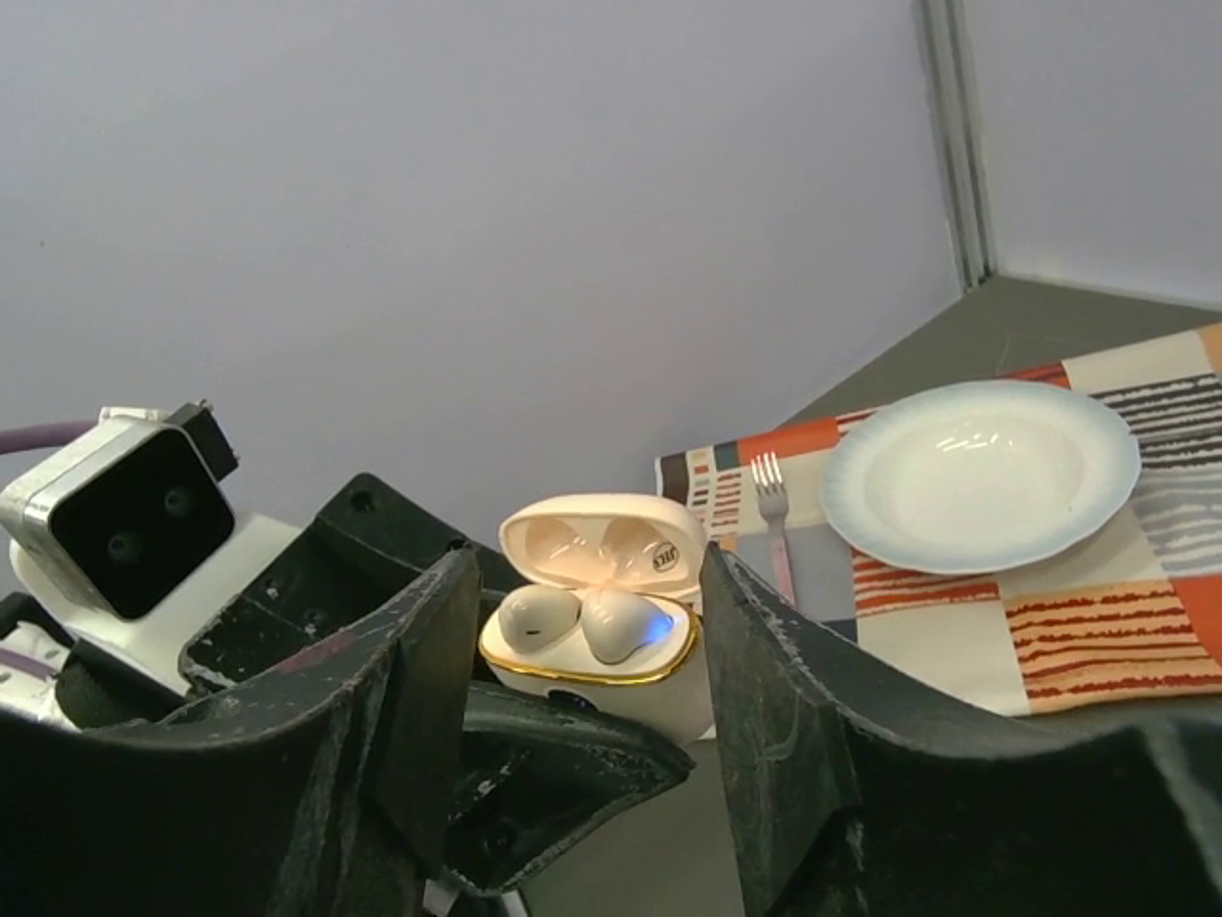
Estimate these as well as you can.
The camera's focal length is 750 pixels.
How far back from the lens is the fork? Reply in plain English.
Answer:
The fork has a depth from the camera of 67.3 centimetres.
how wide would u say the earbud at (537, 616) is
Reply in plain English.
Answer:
A grasp on the earbud at (537, 616) requires a jaw opening of about 1.6 centimetres.
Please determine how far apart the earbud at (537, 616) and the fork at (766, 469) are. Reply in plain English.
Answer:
Going straight from the earbud at (537, 616) to the fork at (766, 469) covers 54.2 centimetres.
